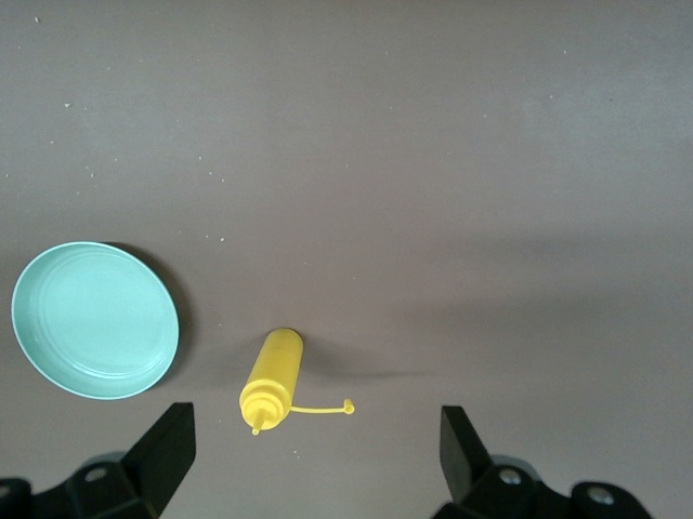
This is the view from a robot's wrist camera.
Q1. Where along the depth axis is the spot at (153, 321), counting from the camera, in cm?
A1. 51.1 centimetres, roughly.

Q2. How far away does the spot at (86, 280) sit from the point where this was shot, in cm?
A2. Around 50.2 centimetres.

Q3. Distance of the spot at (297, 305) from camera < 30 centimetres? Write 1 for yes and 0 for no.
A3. 0

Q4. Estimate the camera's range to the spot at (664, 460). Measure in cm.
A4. Maybe 54.8 centimetres.

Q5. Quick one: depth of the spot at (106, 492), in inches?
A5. About 3.8 inches from the camera.

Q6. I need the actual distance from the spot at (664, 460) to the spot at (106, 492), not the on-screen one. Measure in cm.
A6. Roughly 68.6 centimetres in a straight line.

